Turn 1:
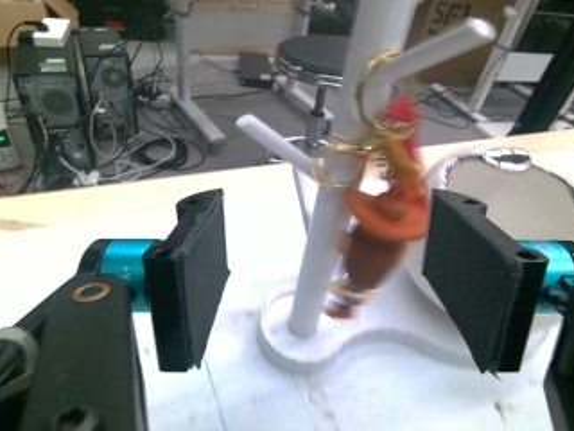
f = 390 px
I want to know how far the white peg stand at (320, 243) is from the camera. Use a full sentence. Looking through the camera, the white peg stand at (320, 243) is about 20.7 cm away.
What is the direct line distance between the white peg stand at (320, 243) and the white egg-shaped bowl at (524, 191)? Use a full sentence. As the crow flies, the white peg stand at (320, 243) to the white egg-shaped bowl at (524, 191) is 19.5 cm.
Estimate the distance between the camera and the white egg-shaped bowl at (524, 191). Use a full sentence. By my estimate, the white egg-shaped bowl at (524, 191) is 30.0 cm from the camera.
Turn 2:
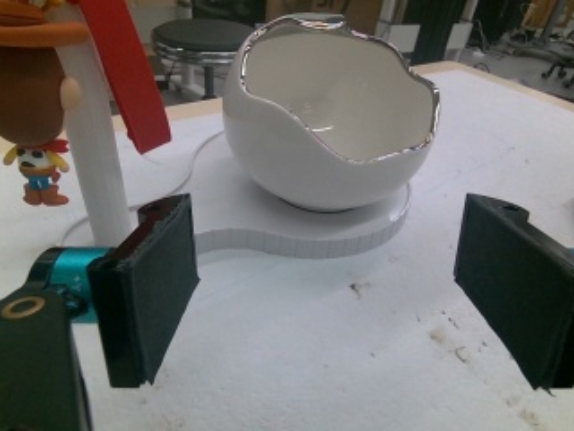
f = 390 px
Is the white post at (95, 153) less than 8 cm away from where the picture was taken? no
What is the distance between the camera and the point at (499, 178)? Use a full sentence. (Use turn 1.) The camera sees the point at (499, 178) at a depth of 29.8 cm.
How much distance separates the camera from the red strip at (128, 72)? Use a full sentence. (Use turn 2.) The red strip at (128, 72) lies at roughly 14.6 cm from the camera.
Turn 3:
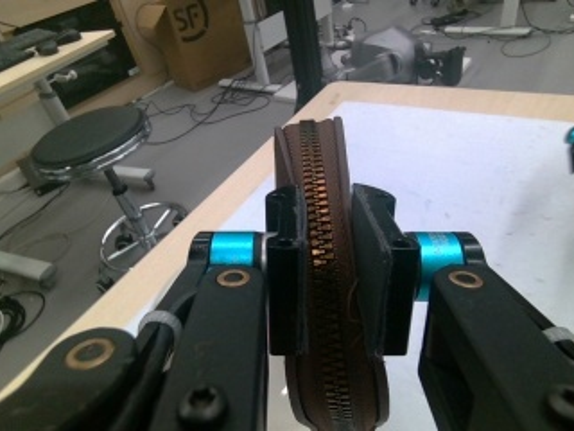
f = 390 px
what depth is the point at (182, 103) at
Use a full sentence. The depth of the point at (182, 103) is 240.8 cm.
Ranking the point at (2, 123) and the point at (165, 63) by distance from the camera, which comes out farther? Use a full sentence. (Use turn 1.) Of the point at (2, 123) and the point at (165, 63), the one sitting further away is the point at (165, 63).
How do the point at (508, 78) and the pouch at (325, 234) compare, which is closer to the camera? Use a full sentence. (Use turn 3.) Between the pouch at (325, 234) and the point at (508, 78), the nearer to the camera turns out to be the pouch at (325, 234).
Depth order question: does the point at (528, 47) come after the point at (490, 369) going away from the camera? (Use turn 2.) yes
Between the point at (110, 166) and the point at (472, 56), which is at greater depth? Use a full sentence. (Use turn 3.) For the point at (110, 166) versus the point at (472, 56), the deeper object is the point at (472, 56).
